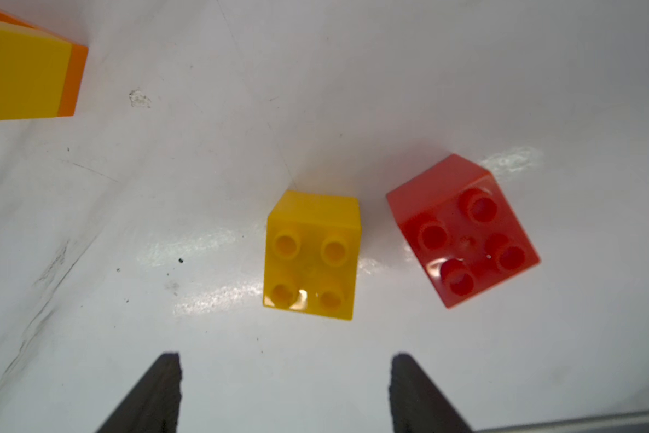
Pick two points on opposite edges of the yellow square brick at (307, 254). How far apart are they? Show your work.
Real size ≈ 3.1 cm
Edges: (266, 250), (358, 259)
Size in the image = √((358 - 266)² + (259 - 250)²) = 92 px
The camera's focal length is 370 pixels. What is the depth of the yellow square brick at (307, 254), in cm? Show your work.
Depth = focal length · real size / size in the image = 370 · 3.1 / 92 = 12.5 cm
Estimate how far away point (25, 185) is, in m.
0.186
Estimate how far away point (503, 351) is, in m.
0.159
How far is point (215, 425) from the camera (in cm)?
18.9
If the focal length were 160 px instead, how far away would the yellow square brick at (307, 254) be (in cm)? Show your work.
Depth = focal length · real size / size in the image = 160 · 3.1 / 92 = 5.4 cm
